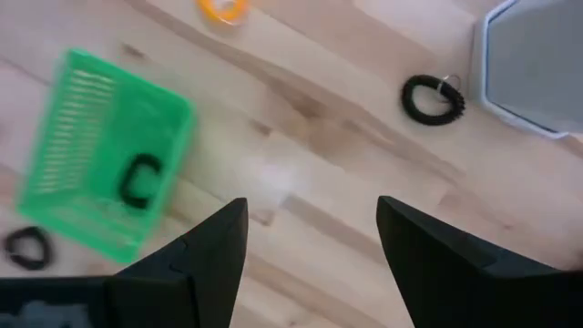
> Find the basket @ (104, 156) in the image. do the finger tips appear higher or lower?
Lower.
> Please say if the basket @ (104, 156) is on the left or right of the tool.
Left.
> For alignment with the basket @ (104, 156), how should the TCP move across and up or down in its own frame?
7.6 in to the left / 1.6 in down.
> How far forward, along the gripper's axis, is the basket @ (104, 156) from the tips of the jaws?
7.0 in.
